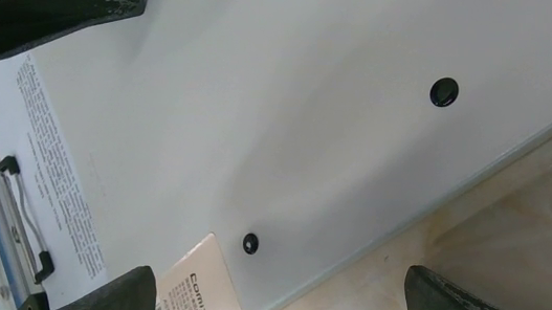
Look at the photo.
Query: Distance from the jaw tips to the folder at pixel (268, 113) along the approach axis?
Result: Estimated 65 mm.
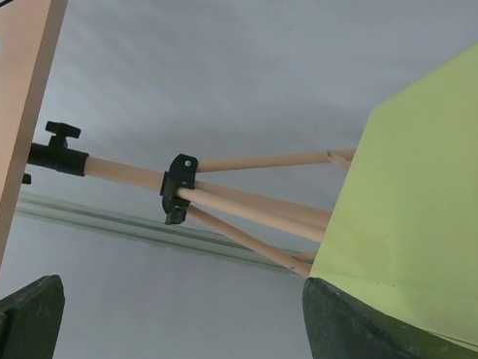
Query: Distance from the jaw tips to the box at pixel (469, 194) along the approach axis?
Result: Estimated 37 mm.
